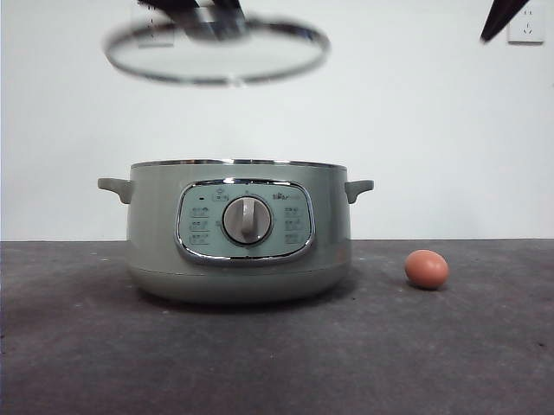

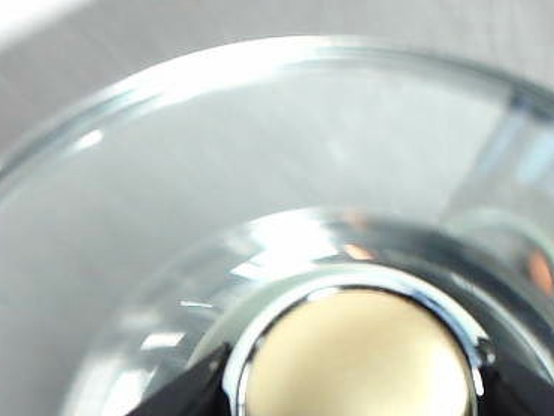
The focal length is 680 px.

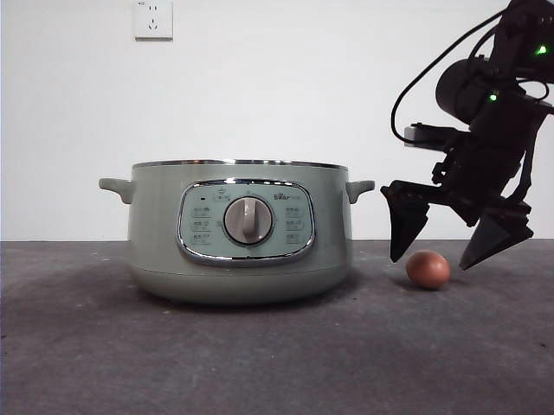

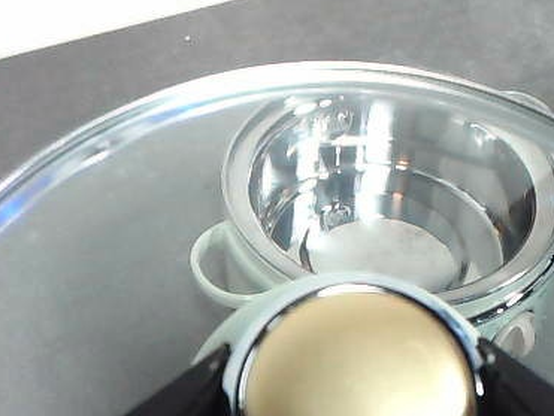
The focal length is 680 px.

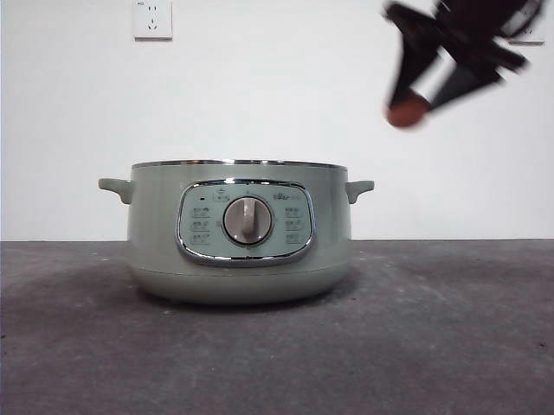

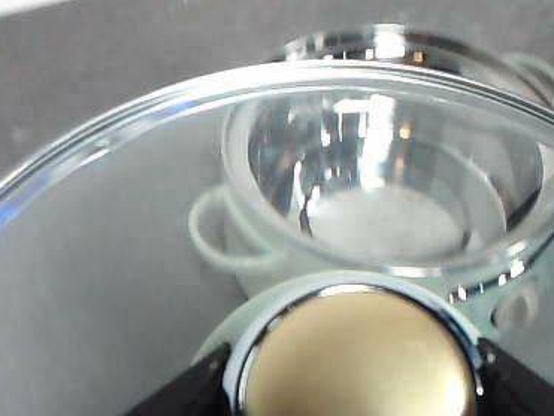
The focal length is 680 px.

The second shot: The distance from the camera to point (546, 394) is 10.0cm.
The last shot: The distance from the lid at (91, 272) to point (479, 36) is 48.5cm.
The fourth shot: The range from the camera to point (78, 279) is 58.1cm.
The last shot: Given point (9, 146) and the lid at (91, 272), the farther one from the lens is point (9, 146).
